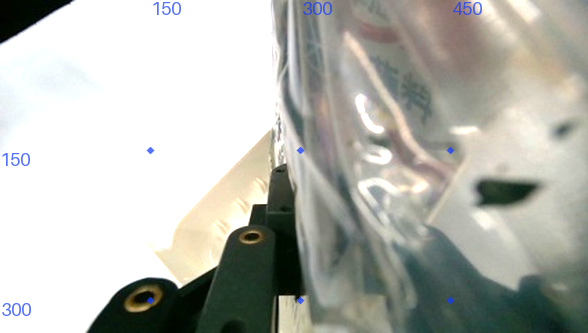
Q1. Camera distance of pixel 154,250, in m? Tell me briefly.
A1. Pixel 154,250 is at a depth of 0.252 m.

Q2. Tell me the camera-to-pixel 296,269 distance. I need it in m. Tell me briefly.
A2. Looking through the camera, pixel 296,269 is about 0.076 m away.

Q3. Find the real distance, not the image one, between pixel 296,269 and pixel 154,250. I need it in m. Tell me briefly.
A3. Going straight from pixel 296,269 to pixel 154,250 covers 0.215 m.

